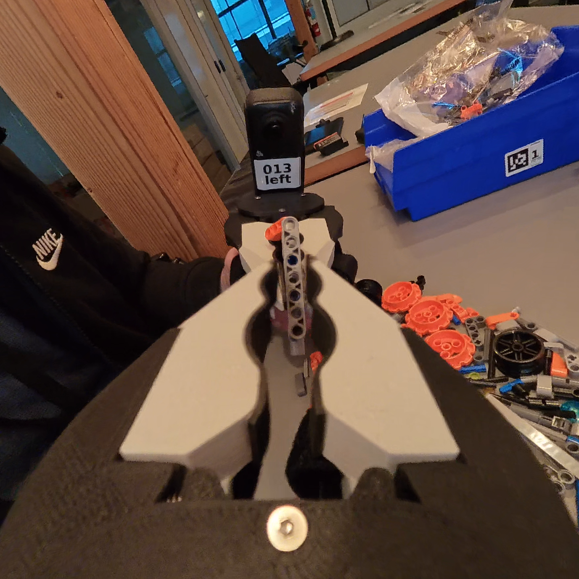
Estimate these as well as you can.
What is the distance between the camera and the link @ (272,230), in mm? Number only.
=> 201
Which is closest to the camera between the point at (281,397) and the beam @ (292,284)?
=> beam @ (292,284)
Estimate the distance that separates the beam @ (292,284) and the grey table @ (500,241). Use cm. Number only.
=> 29.9
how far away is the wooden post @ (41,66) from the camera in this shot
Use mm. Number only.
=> 553
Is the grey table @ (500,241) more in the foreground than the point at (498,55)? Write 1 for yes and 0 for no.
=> 1
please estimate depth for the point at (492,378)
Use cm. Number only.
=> 24.3
